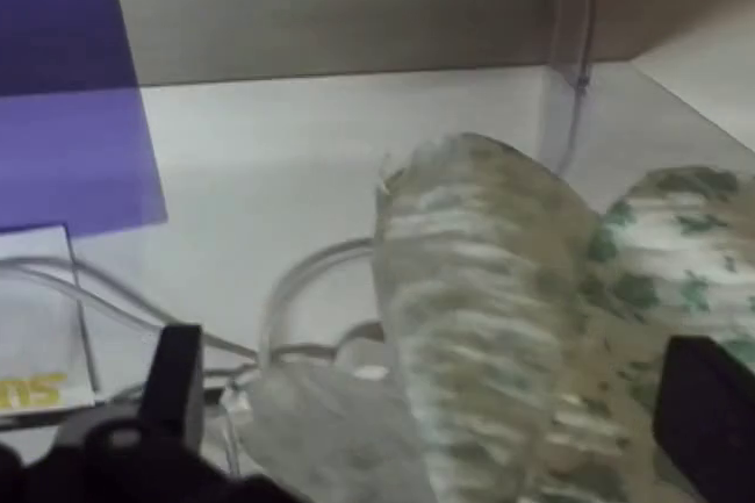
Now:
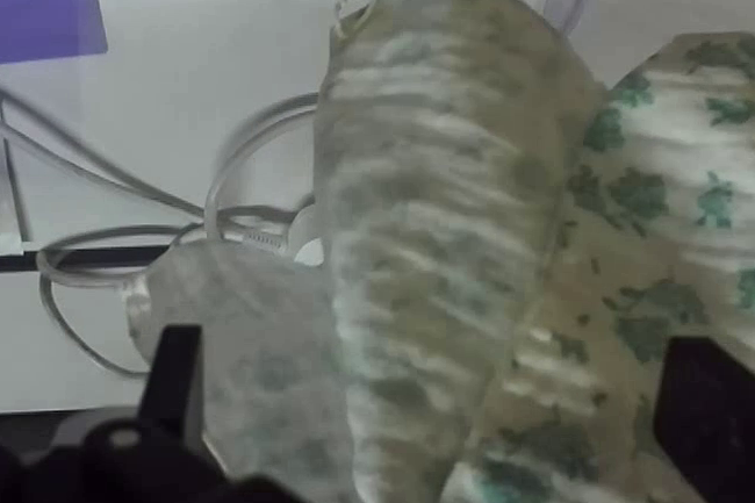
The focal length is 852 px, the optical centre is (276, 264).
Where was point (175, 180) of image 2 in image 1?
[228, 328]
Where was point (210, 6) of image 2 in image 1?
[255, 176]
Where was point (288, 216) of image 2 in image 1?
[331, 351]
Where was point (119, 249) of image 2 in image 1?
hidden
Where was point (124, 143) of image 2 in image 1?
[184, 298]
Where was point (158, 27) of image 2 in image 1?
[211, 197]
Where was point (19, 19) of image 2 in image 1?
[93, 199]
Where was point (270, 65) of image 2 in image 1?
[308, 221]
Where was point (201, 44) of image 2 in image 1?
[248, 208]
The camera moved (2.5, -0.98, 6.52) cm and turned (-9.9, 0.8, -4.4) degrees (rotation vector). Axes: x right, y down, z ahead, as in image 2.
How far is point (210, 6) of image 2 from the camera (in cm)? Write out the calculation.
In image 1: (255, 176)
Lens distortion: small
Without the rotation = (255, 176) rotated by (9.9, -0.8, 4.4) degrees = (255, 21)
Parallax in x = 255 - 210 = 45 px
Pixels from centre = 255 - 276 = -21 px
Depth = (focal length × move right - pixels from centre × move ahead) / parallax = (852 × 2.5 - (-21) × 6.52) / 45 = (2130 - (-136.92)) / 45 = 2266.92 / 45 = 50.4 cm
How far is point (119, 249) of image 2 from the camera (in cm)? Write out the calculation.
In image 1: hidden, so can't triangulate
Depth by eye ≈ 61.4 cm
